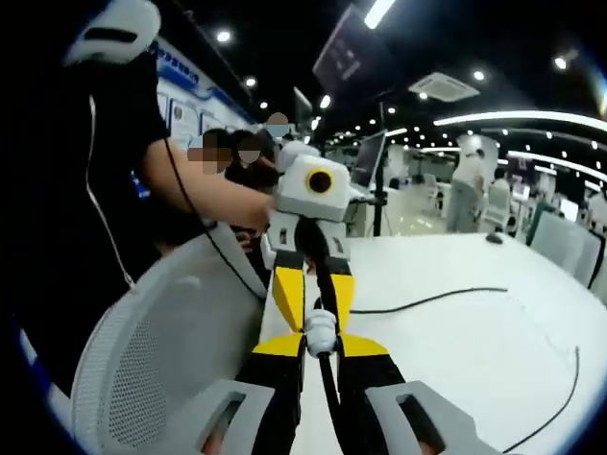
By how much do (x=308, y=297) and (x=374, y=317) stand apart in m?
0.140

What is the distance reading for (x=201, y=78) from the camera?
1992 millimetres

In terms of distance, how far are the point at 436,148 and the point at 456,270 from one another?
6.313 meters

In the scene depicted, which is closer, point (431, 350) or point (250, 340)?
point (431, 350)

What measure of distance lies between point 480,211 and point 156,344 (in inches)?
159.49

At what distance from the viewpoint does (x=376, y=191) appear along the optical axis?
799 millimetres

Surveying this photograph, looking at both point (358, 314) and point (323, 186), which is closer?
point (323, 186)

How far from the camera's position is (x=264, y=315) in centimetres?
34.7

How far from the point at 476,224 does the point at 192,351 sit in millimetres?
4110

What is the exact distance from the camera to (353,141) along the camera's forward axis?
499.7 centimetres

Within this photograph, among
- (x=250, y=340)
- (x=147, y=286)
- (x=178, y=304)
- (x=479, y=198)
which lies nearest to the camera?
(x=147, y=286)

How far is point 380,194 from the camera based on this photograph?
79.6 cm

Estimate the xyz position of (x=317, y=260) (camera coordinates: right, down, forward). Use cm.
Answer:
(1.4, 3.4, 20.6)

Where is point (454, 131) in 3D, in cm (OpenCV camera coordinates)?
(444.4, -292.1, 431.5)

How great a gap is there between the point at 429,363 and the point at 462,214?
376.9cm

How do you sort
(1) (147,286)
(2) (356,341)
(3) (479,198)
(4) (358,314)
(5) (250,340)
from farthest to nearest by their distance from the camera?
(3) (479,198) > (4) (358,314) > (5) (250,340) > (1) (147,286) > (2) (356,341)

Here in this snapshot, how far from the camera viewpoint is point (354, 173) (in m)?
0.950

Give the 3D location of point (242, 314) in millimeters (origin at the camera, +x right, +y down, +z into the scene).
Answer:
(-109, 152, 324)

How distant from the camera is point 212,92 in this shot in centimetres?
240.6

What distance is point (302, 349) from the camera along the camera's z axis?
8.4 centimetres

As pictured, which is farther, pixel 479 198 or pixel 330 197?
pixel 479 198

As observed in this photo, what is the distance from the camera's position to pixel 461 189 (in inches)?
107.96

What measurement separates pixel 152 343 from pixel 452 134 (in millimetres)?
6947
